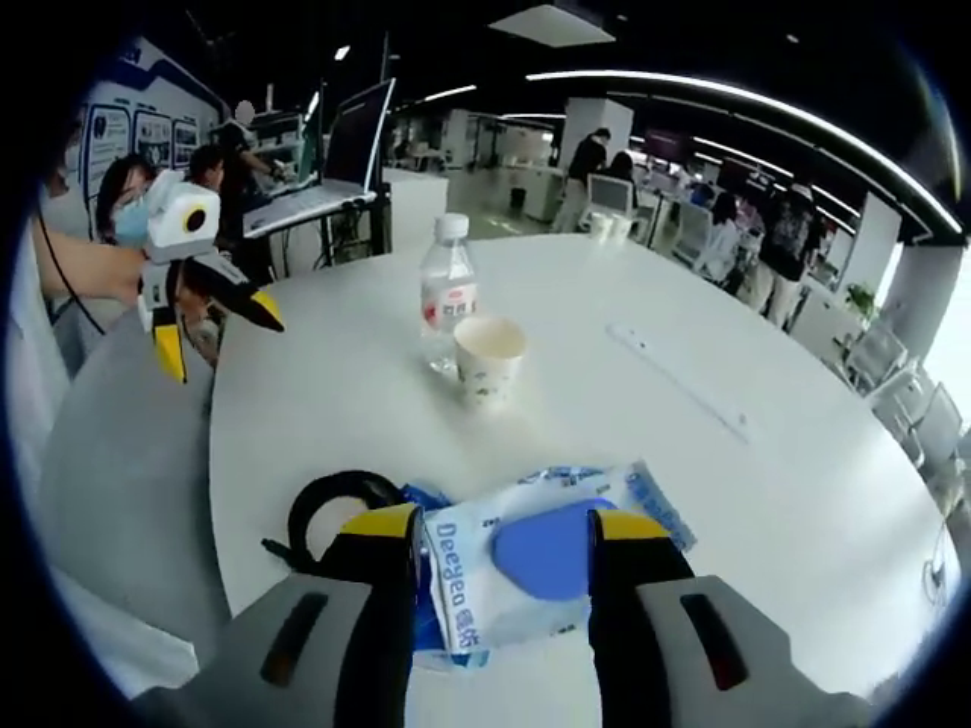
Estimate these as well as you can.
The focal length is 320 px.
Is the cup narrow enough to fit between gripper fingers that open to 8.5 cm? True or false?
True
what's the camera-frame offset from the bottle near [449, 288] to the cup near [490, 342] (left/right, up/down, forward/back)?
4 cm right / 5 cm down / 1 cm back
